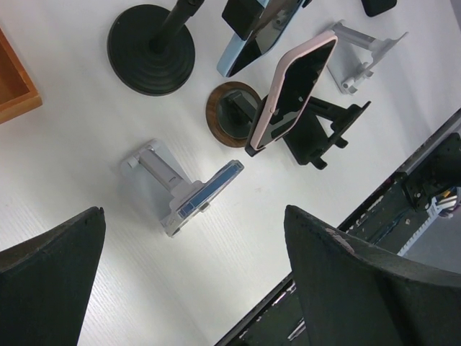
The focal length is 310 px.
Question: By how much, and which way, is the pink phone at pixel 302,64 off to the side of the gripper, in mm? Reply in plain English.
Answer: In the left-right direction, the pink phone at pixel 302,64 is displaced from the claw by 105 millimeters to the right.

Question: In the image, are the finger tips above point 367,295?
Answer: Yes.

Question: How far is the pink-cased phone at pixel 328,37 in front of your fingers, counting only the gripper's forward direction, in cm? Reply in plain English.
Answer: In the pointing direction, the distance still to close between the jaws and the pink-cased phone at pixel 328,37 is 20.3 centimeters.

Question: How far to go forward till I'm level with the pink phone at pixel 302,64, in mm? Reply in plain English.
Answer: Counting only the direction the gripper points, the pink phone at pixel 302,64 is ahead of the jaw tips by 187 millimeters.

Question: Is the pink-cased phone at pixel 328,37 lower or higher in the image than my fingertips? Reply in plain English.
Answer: The pink-cased phone at pixel 328,37 is higher in the image.

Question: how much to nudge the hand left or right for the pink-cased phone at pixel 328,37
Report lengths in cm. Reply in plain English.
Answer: I need to move sideways to line up with the pink-cased phone at pixel 328,37, and the move is 12.7 centimeters to the right.

